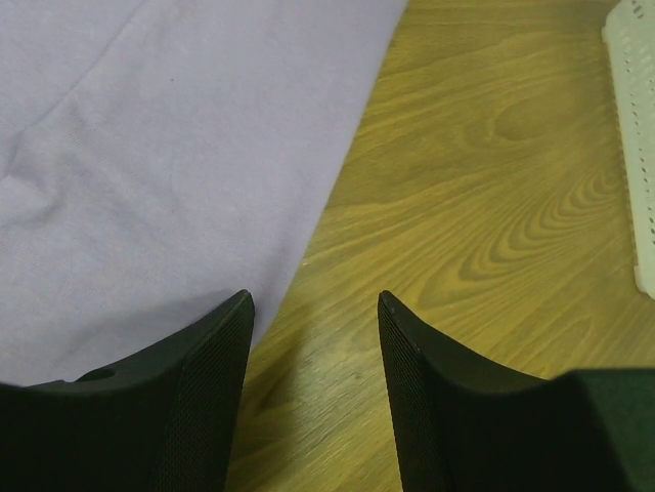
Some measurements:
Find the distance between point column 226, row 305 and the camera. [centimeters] approx. 13 cm
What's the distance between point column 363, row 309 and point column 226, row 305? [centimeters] approx. 7 cm
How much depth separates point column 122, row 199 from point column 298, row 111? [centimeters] approx. 4 cm
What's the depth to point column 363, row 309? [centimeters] approx. 18 cm
